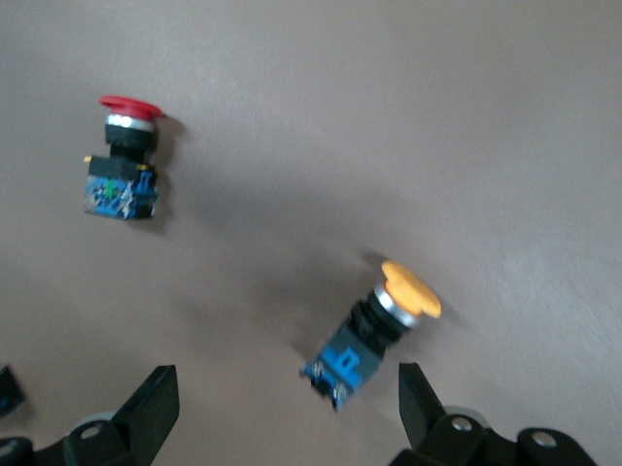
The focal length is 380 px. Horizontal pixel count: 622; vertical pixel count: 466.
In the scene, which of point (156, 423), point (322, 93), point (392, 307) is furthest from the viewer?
point (322, 93)

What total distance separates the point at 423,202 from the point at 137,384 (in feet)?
0.778

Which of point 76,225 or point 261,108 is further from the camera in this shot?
point 76,225

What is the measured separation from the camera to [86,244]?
0.283 metres

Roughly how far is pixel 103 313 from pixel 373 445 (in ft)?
0.698

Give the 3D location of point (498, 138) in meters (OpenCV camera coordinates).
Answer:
(0.106, -0.056, 0.215)

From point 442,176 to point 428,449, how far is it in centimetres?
16.5

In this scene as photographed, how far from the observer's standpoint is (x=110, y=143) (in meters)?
0.246

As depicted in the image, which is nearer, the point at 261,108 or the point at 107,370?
the point at 261,108

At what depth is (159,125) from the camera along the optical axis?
268 mm

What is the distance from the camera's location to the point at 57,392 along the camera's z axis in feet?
0.947

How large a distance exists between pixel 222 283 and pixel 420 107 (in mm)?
171

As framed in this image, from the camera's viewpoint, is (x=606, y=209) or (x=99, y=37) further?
(x=99, y=37)

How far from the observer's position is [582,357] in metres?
0.205

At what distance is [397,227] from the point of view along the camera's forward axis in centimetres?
22.9

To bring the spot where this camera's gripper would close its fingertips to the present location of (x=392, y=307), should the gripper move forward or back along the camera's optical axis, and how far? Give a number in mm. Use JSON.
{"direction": "forward", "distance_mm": 34}

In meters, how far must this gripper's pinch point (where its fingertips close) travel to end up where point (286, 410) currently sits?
0.098

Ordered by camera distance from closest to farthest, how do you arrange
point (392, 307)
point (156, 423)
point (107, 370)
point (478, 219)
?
point (156, 423) → point (392, 307) → point (478, 219) → point (107, 370)

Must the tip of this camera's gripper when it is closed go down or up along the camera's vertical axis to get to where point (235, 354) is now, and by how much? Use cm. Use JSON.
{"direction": "down", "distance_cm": 2.1}

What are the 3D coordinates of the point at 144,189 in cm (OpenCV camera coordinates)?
(-11.4, -3.0, 25.3)

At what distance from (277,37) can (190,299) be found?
0.613 ft

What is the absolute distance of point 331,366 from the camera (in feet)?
0.666

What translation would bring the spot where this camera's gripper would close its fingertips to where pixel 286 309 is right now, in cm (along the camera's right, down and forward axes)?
(-0.7, -1.1, 8.1)

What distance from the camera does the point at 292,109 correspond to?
0.245 m

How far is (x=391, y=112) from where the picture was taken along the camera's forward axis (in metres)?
0.230

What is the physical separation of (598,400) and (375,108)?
0.207 m

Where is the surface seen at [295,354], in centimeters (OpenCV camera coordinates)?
(-1.1, 7.8, 24.3)
